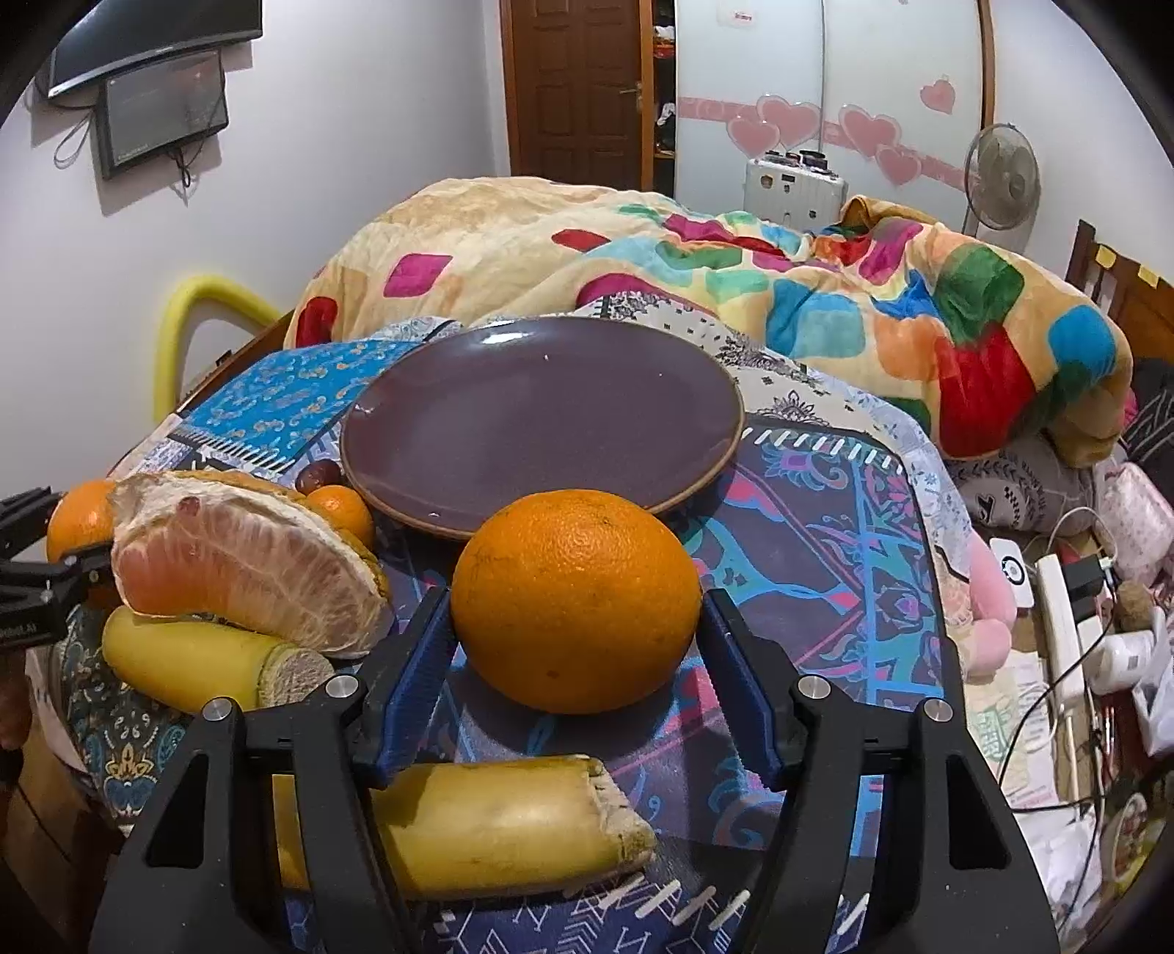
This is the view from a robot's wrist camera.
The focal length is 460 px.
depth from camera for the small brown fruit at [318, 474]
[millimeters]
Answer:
188
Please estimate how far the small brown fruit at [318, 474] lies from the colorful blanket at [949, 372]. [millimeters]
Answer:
560
